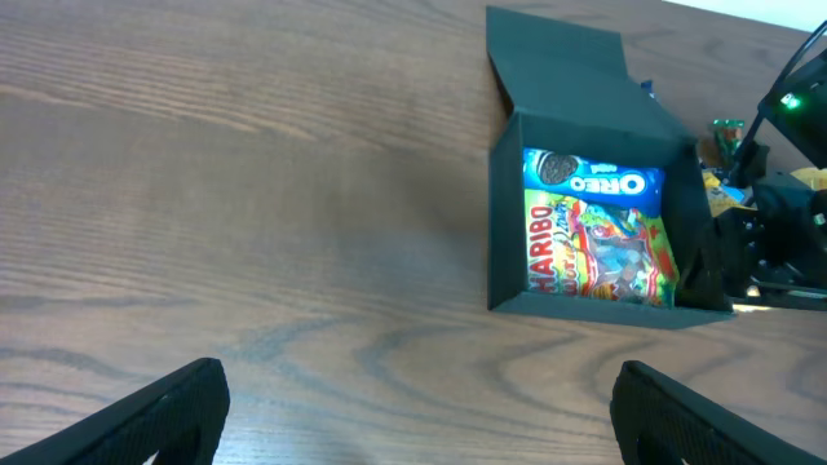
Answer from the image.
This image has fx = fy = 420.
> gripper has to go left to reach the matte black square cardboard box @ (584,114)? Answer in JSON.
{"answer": false}
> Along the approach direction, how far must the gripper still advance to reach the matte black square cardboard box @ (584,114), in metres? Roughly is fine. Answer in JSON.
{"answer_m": 0.38}
